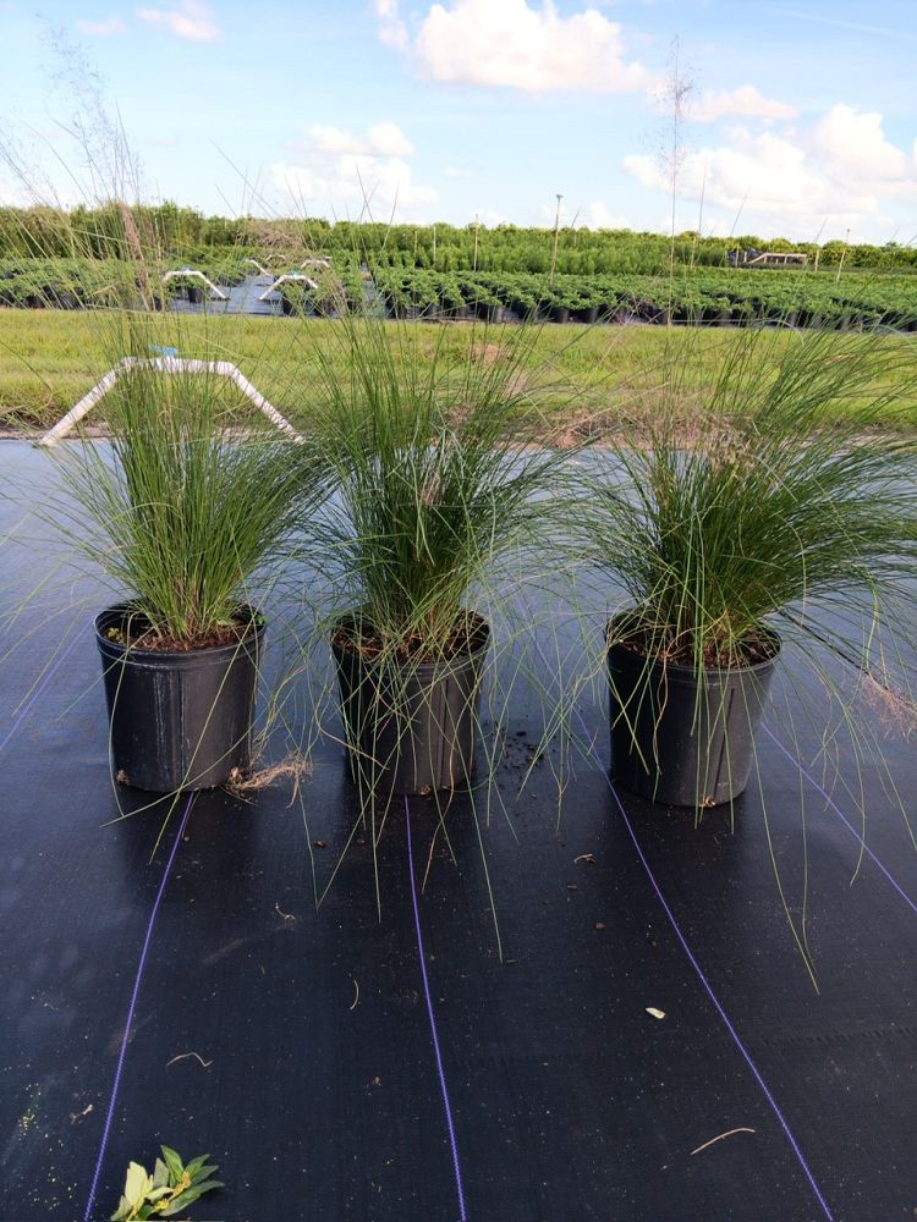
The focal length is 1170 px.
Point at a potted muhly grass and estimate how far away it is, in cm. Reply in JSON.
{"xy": [422, 535], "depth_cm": 181.9}
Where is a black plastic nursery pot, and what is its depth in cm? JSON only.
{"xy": [684, 726], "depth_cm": 198.6}
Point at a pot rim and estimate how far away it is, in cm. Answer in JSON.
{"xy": [692, 670], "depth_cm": 192.4}
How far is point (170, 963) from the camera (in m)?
1.673
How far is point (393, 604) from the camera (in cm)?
201.6
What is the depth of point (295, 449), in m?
2.021
